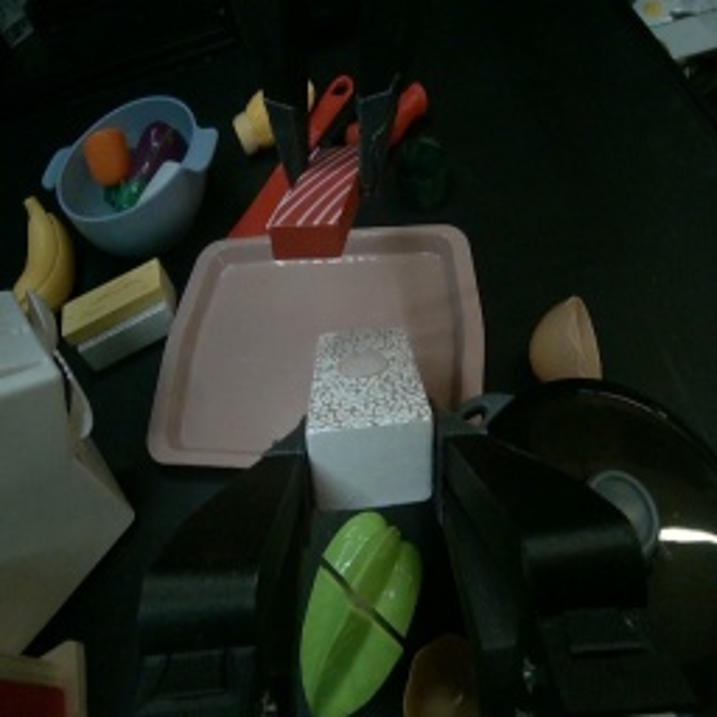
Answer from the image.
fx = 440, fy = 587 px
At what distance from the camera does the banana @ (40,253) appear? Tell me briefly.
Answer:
From the lens, the banana @ (40,253) is about 0.366 metres away.
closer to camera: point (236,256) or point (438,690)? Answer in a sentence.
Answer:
Of point (236,256) and point (438,690), nearest the camera position is point (438,690).
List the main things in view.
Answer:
Pink tray, white speckled block, red striped block, blue bowl of toy food, banana, yellow-and-white block, green toy fruit, dark round lid, eggshell-like half, black grippers.
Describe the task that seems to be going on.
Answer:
A gripper seems to be picking up or placing a white speckled block at a pink tray.
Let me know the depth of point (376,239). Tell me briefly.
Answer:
Point (376,239) sits 0.343 metres from the camera.
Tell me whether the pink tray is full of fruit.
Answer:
No, there is no fruit on the pink tray.
